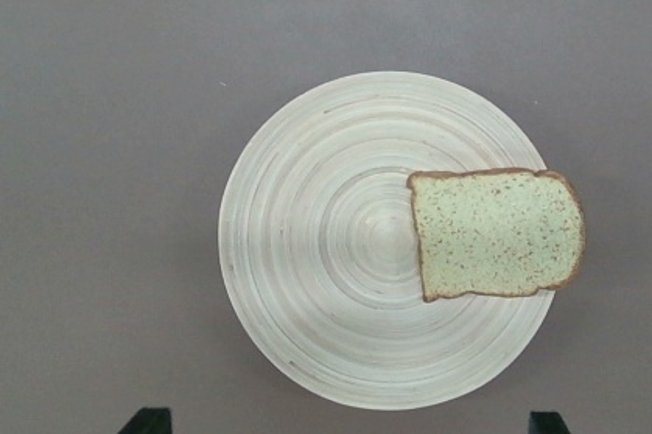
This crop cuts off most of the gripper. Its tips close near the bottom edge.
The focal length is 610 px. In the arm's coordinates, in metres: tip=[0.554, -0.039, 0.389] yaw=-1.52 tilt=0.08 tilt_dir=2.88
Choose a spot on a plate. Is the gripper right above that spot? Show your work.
Plate: pixel (318, 241)
Spot straight below the gripper: (389, 194)
Error right in the image ≈ -0.066 m
Error up in the image ≈ -0.042 m
Image right, in the arm's axes = (cos(yaw), sin(yaw)) = (cos(-1.52), sin(-1.52)) = (0.051, -0.999)
Image up, in the arm's axes = (-sin(yaw), cos(yaw)) = (0.999, 0.051)
Move = error right × image right + error up × image up = -0.066 × (0.051, -0.999) + (-0.042) × (0.999, 0.051) = (-0.045, 0.064) m
Goal = tip + move = (0.554, -0.039) + (-0.045, 0.064) = (0.509, 0.025) m
Length of the move = √((-0.045)² + 0.064²) = 0.078 m
Lined up (within 0.02 m)? 0.078 ≥ 0.02, so no
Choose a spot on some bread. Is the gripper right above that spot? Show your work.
Bread: pixel (501, 234)
Spot straight below the gripper: (389, 194)
Error right in the image ≈ 0.095 m
Error up in the image ≈ -0.029 m
Image right, in the arm's axes = (cos(yaw), sin(yaw)) = (cos(-1.52), sin(-1.52)) = (0.051, -0.999)
Image up, in the arm's axes = (-sin(yaw), cos(yaw)) = (0.999, 0.051)
Move = error right × image right + error up × image up = 0.095 × (0.051, -0.999) + (-0.029) × (0.999, 0.051) = (-0.024, -0.096) m
Goal = tip + move = (0.554, -0.039) + (-0.024, -0.096) = (0.530, -0.135) m
Length of the move = √((-0.024)² + (-0.096)²) = 0.099 m
Lined up (within 0.02 m)? 0.099 ≥ 0.02, so no
